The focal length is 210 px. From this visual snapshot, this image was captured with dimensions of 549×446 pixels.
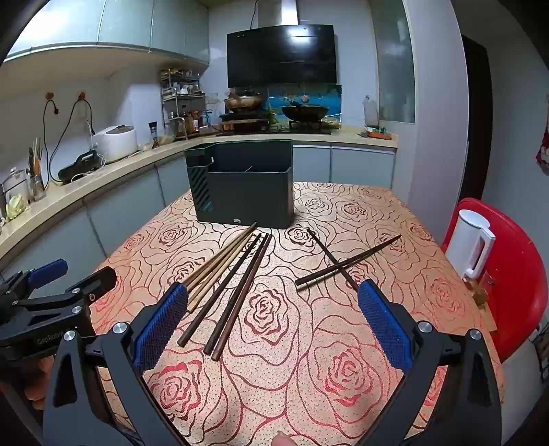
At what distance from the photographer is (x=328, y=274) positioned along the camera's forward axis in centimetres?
29.3

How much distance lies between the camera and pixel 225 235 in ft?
1.317

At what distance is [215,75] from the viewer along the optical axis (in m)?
1.466

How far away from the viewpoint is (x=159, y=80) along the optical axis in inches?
44.32

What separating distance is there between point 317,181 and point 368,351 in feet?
3.673

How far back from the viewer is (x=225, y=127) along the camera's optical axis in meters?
1.600

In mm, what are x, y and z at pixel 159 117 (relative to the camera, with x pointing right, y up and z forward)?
(-840, 798, 1252)

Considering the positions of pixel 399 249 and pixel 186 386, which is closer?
pixel 186 386

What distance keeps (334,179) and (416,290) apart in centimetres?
101.9

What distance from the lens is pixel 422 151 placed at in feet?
2.421

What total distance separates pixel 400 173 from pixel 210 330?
3.685 ft

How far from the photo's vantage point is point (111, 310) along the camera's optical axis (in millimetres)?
223

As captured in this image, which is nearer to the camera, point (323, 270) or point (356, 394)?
point (356, 394)

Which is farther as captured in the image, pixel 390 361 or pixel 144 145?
pixel 144 145

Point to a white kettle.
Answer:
(470, 244)

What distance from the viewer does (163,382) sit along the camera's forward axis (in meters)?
0.149

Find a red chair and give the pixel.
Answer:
[518,274]

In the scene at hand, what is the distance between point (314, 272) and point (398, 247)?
175 mm

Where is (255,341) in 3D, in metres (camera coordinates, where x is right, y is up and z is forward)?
(-0.019, -0.126, 0.204)
